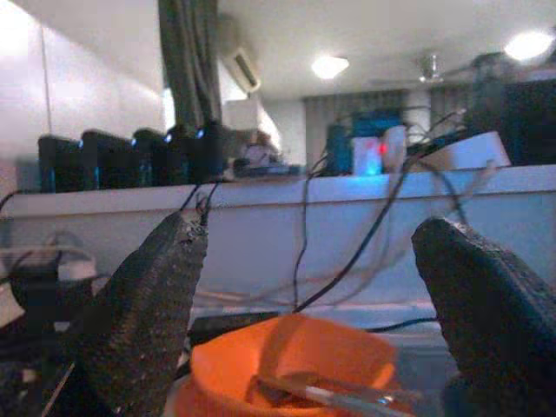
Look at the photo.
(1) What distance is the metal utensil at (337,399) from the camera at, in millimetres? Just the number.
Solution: 252
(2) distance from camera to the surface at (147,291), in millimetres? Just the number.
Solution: 67
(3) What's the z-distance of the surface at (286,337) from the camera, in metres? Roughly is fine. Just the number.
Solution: 0.42
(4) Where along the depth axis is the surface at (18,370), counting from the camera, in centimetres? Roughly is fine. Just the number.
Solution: 32
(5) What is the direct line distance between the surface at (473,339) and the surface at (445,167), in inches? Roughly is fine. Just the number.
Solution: 18
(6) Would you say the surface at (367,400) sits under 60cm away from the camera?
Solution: Yep
